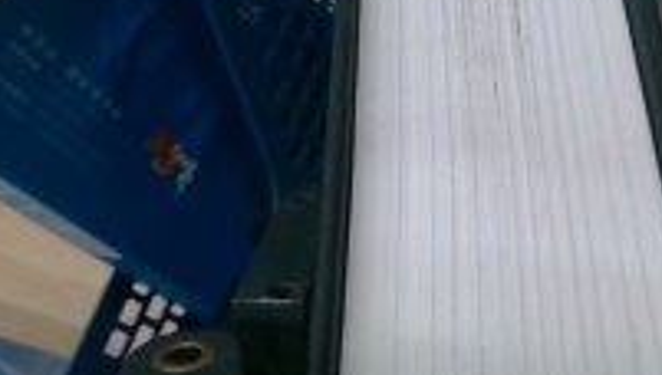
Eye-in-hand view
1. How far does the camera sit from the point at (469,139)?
3.2 inches
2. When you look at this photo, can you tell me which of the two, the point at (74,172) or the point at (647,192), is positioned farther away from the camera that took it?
the point at (74,172)
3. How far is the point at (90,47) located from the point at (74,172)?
1.9 inches
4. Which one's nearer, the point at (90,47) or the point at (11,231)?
the point at (90,47)
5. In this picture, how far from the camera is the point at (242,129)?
14.6 inches
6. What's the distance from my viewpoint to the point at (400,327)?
2.8 inches
